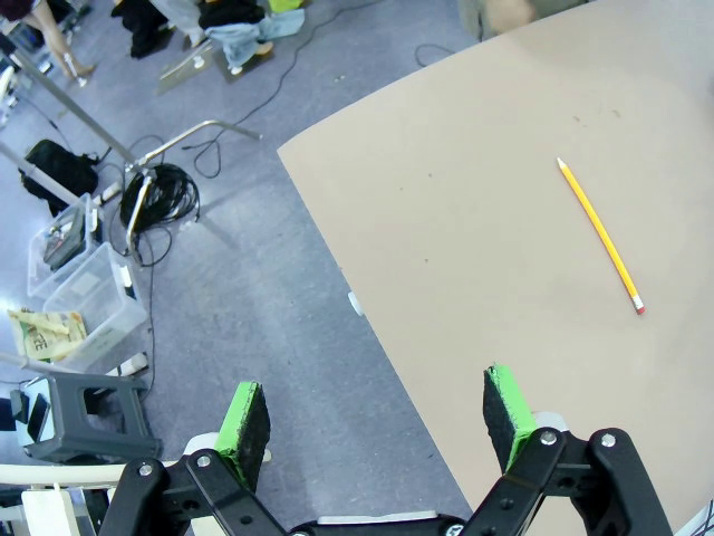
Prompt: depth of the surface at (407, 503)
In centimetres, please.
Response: Looks like 106 centimetres.

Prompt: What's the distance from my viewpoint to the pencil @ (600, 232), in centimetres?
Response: It's 34 centimetres away.

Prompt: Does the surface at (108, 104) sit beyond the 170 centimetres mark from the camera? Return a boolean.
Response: True

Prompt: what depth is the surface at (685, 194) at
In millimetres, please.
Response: Looks like 333 millimetres.

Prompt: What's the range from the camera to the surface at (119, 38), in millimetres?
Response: 2543 millimetres.

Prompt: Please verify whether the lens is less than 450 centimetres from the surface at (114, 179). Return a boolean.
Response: True

